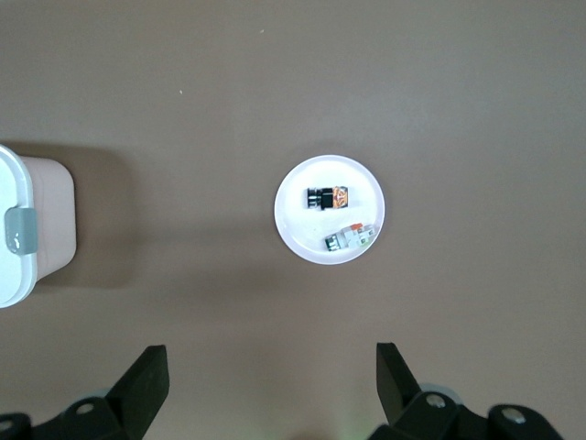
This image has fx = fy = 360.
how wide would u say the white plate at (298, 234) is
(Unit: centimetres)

Around 18.8 cm.

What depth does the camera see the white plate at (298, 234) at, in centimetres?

Around 61.9 cm.

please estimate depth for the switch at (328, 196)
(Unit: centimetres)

Around 58.6 cm.

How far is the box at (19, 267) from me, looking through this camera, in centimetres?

Around 49.5 cm.

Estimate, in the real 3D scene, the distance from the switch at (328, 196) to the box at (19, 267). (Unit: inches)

Around 18.3 in.

